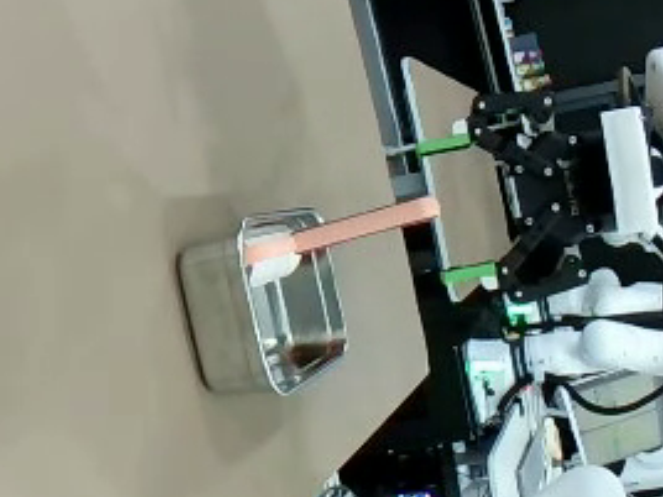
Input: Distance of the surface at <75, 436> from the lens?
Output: 466 millimeters
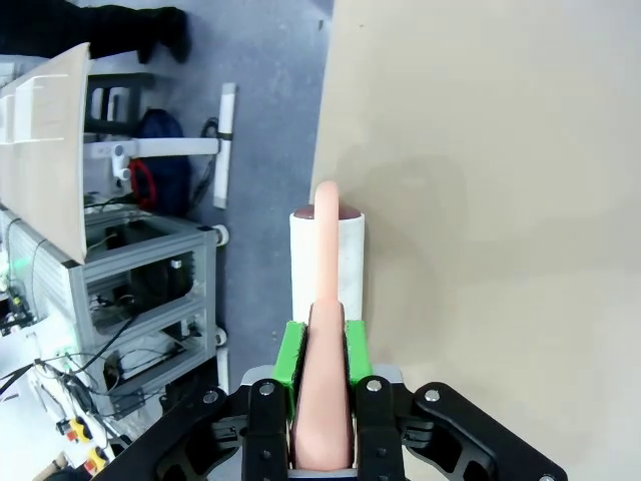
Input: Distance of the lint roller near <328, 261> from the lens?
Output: 167 millimeters
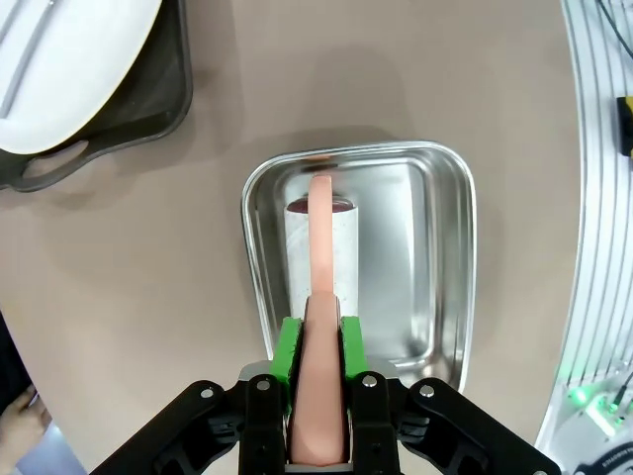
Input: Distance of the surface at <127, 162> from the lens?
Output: 245 millimeters
